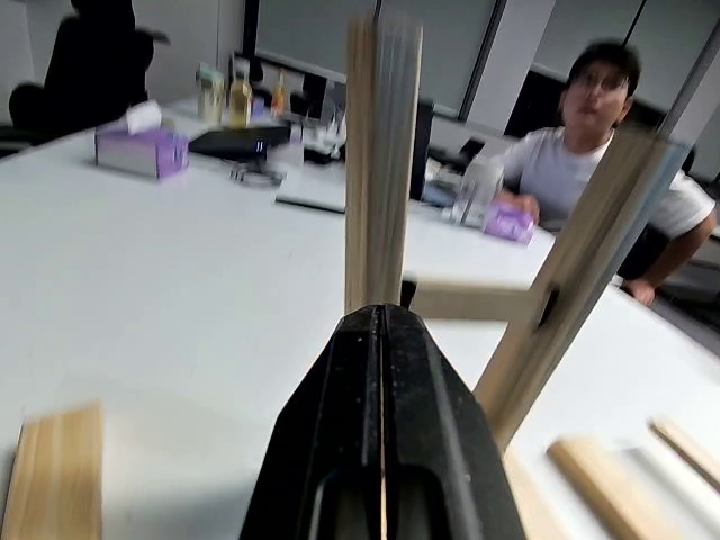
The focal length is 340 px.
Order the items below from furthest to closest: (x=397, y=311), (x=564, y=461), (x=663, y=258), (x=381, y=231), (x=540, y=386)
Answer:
(x=663, y=258) → (x=564, y=461) → (x=540, y=386) → (x=381, y=231) → (x=397, y=311)

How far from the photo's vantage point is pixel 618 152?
18.7 cm

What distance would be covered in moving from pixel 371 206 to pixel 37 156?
0.654m

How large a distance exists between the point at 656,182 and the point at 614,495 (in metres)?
0.212

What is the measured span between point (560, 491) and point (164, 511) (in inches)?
10.24

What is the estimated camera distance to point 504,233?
2.615ft

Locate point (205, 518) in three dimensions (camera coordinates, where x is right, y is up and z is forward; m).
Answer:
(-0.086, -0.117, 0.177)

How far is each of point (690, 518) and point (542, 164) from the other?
3.733 feet

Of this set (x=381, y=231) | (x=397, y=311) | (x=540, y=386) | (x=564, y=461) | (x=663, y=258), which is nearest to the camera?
(x=397, y=311)

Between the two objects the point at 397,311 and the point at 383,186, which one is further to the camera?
the point at 383,186

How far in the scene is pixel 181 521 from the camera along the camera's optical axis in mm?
173

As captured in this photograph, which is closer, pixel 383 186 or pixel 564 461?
pixel 383 186

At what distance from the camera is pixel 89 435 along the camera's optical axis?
0.591 ft

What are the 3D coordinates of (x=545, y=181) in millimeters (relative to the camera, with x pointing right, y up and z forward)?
(585, 373, 1153)

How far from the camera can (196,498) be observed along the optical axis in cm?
18.3

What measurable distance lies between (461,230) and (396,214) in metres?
0.702

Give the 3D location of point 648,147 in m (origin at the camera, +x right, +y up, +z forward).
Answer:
(0.142, 0.074, 0.174)

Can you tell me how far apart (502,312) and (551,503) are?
15.4 cm

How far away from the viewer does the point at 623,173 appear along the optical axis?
0.183 meters

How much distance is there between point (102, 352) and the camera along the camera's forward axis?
0.247 m

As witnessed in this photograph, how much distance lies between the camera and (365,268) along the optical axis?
0.134 metres

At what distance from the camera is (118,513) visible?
0.556 ft

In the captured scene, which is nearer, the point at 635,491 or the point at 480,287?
the point at 480,287
